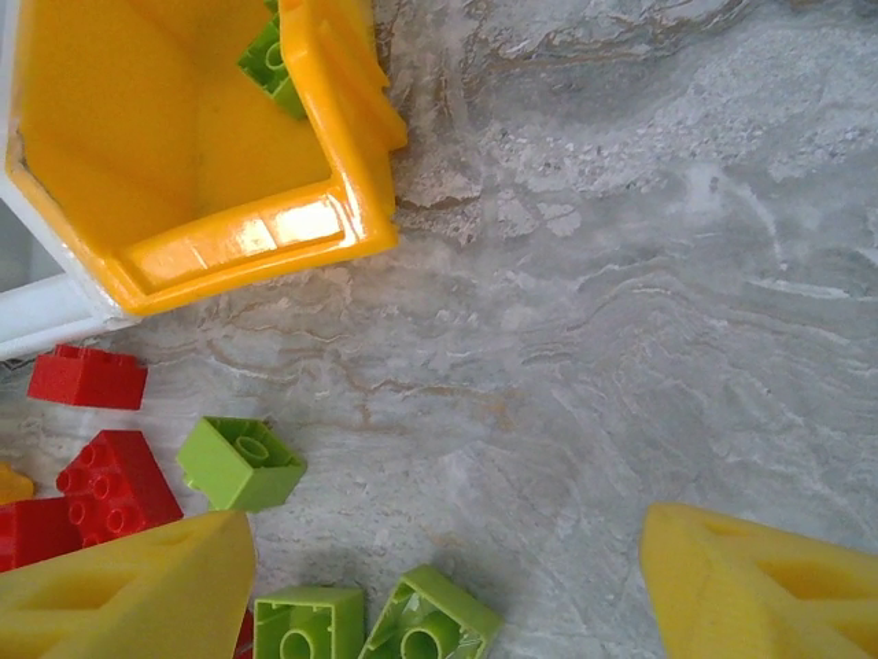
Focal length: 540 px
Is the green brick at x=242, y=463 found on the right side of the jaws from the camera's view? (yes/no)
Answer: No
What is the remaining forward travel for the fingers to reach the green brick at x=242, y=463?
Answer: The green brick at x=242, y=463: 7.6 cm.
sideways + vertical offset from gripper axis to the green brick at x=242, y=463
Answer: Go 6.8 cm to the left and 4.7 cm down.
